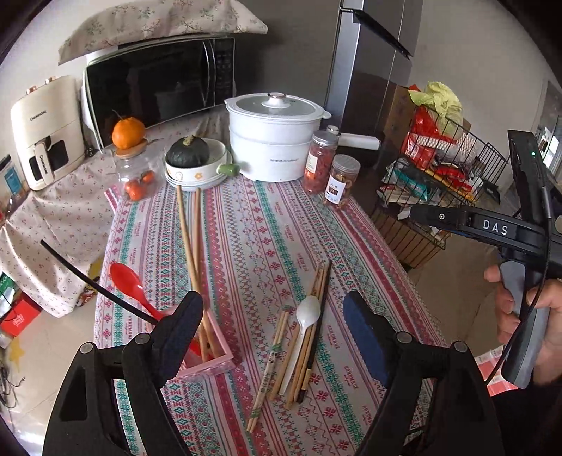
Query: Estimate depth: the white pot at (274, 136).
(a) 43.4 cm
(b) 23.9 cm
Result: a
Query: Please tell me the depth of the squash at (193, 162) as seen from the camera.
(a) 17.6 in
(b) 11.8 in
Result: a
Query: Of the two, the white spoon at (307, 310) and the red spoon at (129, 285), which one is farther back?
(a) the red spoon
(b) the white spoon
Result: b
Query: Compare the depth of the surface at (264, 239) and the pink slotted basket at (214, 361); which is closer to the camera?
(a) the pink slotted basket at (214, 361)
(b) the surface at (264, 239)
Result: a
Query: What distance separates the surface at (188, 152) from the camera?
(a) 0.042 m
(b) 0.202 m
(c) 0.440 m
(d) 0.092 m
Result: c
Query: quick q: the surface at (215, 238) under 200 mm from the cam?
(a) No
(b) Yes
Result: a
